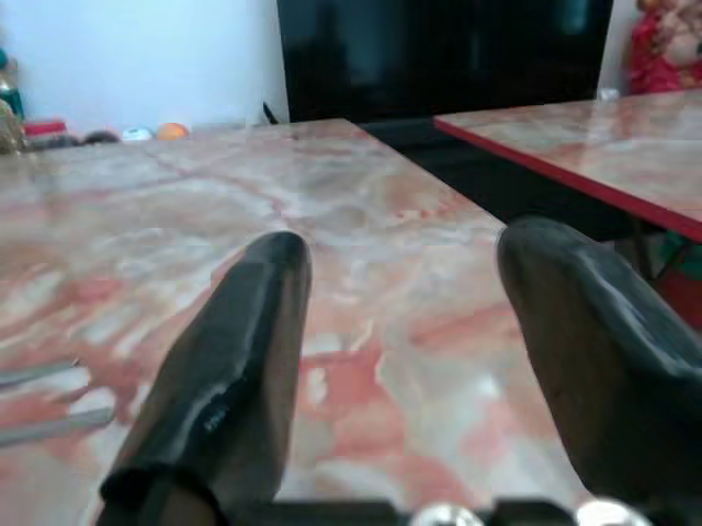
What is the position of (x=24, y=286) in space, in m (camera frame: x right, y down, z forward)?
(-0.245, 0.016, 0.329)

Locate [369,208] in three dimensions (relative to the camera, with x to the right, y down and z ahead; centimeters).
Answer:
(1.7, -5.5, 43.7)

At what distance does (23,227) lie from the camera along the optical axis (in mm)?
444

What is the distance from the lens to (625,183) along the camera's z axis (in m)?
0.498

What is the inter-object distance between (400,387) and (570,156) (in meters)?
0.531

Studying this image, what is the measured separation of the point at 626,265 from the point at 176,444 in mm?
74

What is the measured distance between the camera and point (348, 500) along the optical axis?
6.48 inches

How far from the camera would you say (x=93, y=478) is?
0.177 meters

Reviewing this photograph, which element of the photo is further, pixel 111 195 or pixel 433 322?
pixel 111 195

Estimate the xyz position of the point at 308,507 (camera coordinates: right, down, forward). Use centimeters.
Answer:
(-0.6, 3.6, 6.6)

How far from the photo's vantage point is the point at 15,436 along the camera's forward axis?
0.199 meters

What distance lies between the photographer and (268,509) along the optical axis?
0.067m

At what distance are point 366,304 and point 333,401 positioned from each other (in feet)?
0.283

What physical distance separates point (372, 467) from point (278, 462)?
0.112m

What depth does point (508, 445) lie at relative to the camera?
0.183 meters

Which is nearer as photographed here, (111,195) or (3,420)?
(3,420)

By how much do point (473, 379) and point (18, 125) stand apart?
4.797 ft

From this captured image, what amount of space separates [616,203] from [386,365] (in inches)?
15.60

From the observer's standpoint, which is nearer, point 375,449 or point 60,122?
point 375,449

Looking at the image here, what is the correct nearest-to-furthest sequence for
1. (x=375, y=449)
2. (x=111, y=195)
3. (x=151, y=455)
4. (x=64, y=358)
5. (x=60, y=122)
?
1. (x=151, y=455)
2. (x=375, y=449)
3. (x=64, y=358)
4. (x=111, y=195)
5. (x=60, y=122)

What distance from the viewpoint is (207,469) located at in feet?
0.206

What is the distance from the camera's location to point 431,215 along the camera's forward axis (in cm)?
41.5

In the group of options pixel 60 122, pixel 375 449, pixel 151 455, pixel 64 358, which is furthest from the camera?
pixel 60 122
